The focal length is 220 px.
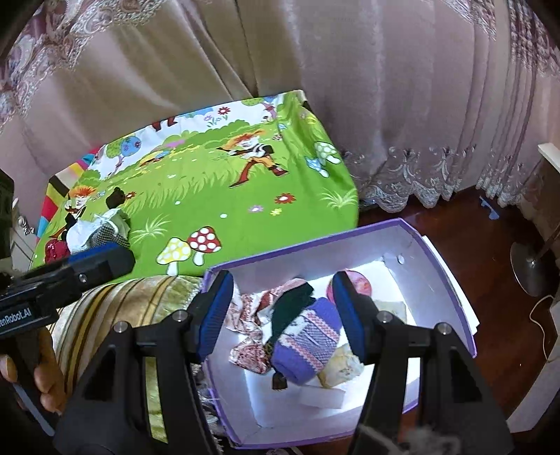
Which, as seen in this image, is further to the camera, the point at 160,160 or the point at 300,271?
the point at 160,160

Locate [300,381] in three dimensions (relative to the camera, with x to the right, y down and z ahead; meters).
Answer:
(0.023, 0.207, 0.214)

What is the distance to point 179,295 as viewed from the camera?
23.3 centimetres

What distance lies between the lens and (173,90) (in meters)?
0.569

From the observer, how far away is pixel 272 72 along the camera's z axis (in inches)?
23.45

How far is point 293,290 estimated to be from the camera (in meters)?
0.320

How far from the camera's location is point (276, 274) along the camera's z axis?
31.7 centimetres

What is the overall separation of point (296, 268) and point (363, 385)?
0.702 feet

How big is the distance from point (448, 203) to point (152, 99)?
5.322ft

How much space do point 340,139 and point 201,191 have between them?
0.548m

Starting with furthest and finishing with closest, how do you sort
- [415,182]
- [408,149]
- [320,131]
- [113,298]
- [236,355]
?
[415,182], [408,149], [320,131], [236,355], [113,298]

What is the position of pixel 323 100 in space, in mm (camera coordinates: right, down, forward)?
(135, -386, 630)

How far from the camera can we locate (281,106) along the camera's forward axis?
0.580 meters

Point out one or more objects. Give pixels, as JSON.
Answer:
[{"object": "box", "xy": [451, 280]}]

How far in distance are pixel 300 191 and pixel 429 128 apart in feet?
2.257

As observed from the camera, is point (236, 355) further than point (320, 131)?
No

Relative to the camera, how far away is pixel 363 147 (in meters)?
0.762

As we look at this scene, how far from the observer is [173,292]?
0.231m
